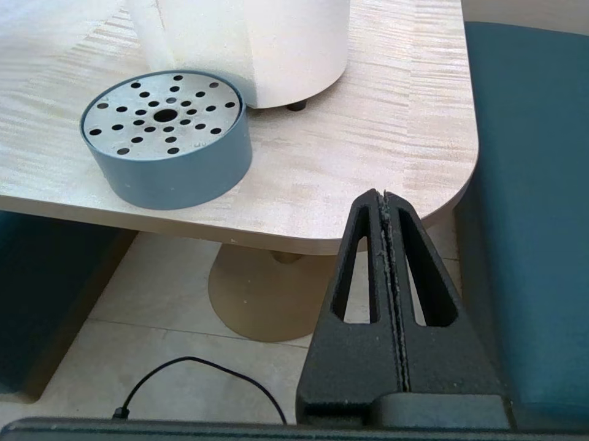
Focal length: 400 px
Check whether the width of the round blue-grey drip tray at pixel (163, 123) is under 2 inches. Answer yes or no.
no
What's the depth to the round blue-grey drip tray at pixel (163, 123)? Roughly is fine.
Seen from the camera, the round blue-grey drip tray at pixel (163, 123) lies at a depth of 12 inches.
